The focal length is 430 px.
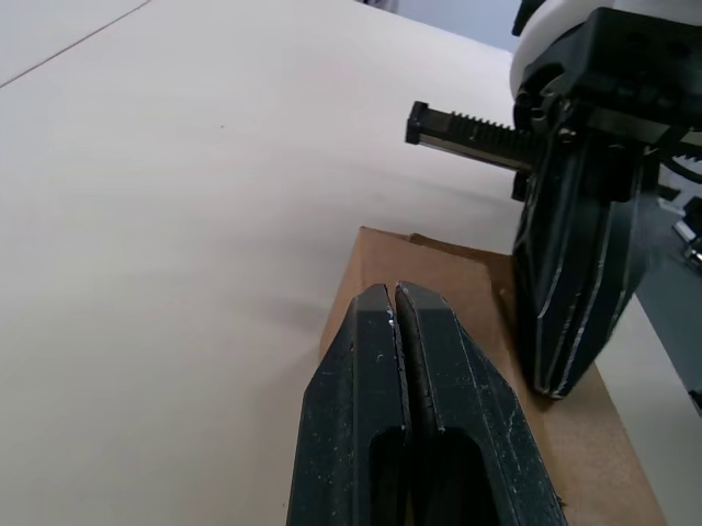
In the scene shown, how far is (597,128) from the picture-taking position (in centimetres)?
11.7

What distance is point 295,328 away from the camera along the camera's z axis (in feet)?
0.559

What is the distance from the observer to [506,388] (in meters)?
0.066

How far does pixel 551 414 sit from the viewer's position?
97 mm

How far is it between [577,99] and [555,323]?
0.202ft

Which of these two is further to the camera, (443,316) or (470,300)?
(470,300)

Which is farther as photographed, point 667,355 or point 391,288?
point 667,355

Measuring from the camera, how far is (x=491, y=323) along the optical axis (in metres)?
0.106

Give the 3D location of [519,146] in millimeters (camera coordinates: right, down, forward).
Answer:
(57, -39, 147)

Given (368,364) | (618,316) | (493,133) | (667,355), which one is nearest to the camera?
(368,364)

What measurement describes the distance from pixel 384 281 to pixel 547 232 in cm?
4.5

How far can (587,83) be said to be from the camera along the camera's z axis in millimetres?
112

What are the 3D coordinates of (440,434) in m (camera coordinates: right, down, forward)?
(0.012, 0.023, 0.057)

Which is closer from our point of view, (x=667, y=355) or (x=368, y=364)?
(x=368, y=364)

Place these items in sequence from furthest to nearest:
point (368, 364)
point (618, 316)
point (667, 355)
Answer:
point (667, 355) → point (618, 316) → point (368, 364)

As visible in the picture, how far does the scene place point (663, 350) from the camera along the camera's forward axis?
220mm

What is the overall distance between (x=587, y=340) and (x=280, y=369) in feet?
0.329

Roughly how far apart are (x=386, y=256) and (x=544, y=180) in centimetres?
4.9

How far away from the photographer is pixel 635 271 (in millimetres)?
103

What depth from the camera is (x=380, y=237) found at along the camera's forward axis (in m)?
0.120

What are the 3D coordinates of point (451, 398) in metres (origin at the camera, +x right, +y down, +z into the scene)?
(0.014, 0.019, 0.060)

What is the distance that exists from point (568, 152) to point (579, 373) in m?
0.060
